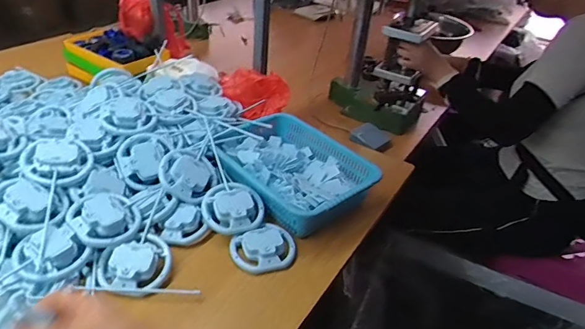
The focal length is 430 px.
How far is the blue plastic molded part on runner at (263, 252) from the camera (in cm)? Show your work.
Endpoints: (228, 249), (297, 249)
True size ≈ 11.0 cm
Size in the image = 297 − 228 = 69 px
Depth = focal length × true size ÷ size in the image = 430 × 11.0 ÷ 69 = 68.6 cm
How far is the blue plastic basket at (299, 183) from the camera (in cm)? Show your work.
Endpoints: (244, 123), (343, 215)
True size ≈ 25.8 cm
Size in the image = √((343 − 244)² + (215 − 123)²) = 135 px
Depth = focal length × true size ÷ size in the image = 430 × 25.8 ÷ 135 = 82.2 cm
